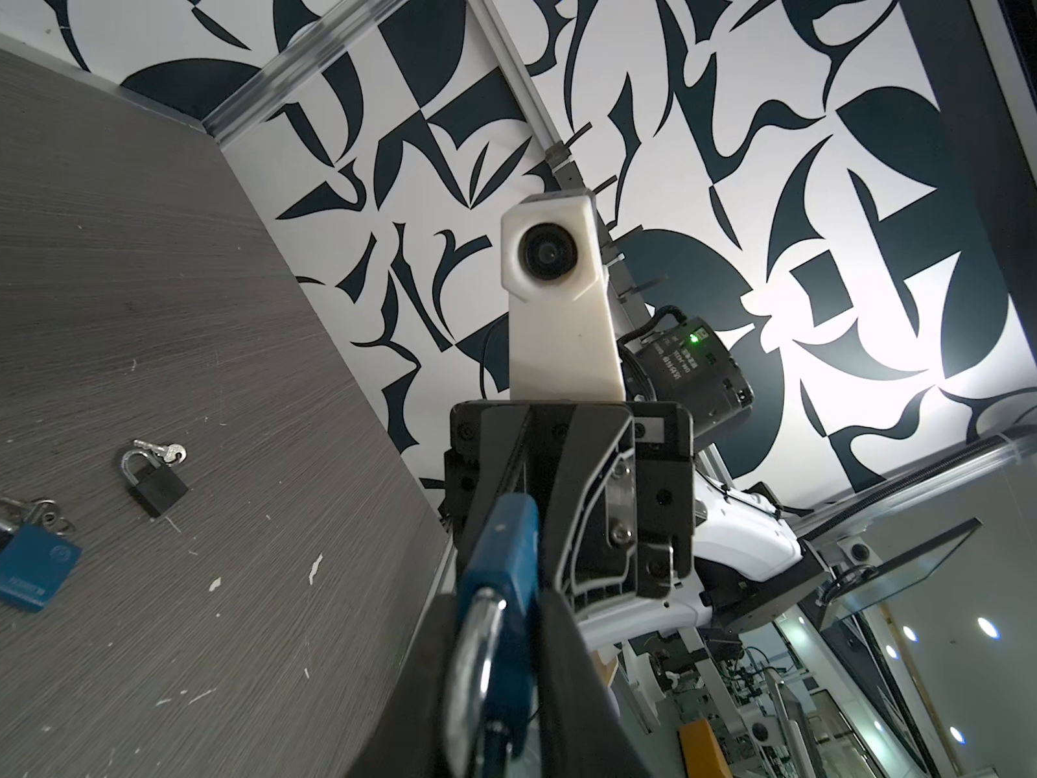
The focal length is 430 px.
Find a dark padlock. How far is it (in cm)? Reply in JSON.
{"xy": [161, 487], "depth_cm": 34.3}
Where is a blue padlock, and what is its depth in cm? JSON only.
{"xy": [22, 579], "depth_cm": 24.7}
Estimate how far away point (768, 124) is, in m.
0.631
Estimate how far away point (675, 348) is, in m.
0.239
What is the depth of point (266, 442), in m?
0.476
